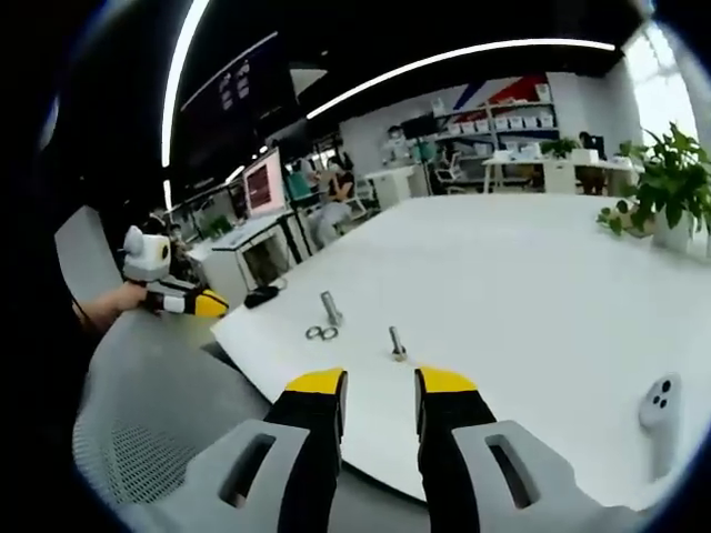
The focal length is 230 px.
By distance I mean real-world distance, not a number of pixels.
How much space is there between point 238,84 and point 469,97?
5536mm

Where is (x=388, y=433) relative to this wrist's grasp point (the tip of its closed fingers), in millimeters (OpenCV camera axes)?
(7, 139, 91)

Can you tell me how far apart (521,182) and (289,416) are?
4874mm

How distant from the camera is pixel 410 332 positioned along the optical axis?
0.37m

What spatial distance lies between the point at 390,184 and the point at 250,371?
11.998 feet

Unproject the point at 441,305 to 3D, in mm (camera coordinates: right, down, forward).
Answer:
(125, 74, 408)

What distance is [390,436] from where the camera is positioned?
21.4 centimetres

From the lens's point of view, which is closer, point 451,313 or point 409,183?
point 451,313

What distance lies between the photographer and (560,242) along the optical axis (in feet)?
1.54

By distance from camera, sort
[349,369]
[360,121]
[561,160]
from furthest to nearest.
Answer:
[360,121], [561,160], [349,369]

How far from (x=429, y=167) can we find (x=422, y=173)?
1.142 ft

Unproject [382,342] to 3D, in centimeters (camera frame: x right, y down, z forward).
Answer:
(1.7, 12.6, 36.5)

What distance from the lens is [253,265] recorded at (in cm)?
230.3

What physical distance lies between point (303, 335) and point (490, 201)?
3.024 ft

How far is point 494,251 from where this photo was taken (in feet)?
1.73

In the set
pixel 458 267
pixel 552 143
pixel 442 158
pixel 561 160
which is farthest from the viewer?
pixel 442 158

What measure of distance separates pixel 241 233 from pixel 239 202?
426.6 cm

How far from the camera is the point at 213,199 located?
3.94 metres

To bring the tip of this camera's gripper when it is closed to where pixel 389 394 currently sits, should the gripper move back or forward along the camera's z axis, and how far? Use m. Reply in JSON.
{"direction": "forward", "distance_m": 0.144}

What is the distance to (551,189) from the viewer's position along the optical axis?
214.8cm

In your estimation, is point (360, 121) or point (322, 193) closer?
point (322, 193)

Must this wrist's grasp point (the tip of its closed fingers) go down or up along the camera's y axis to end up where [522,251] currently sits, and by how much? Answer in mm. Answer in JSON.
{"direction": "up", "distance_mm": 88}

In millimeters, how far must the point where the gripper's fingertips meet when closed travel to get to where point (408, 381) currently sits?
189

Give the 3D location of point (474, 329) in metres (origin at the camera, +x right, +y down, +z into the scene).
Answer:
(0.160, 0.100, 0.333)

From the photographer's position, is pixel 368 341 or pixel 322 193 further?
pixel 322 193

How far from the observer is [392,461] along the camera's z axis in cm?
18.5

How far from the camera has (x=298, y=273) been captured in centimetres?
72.3
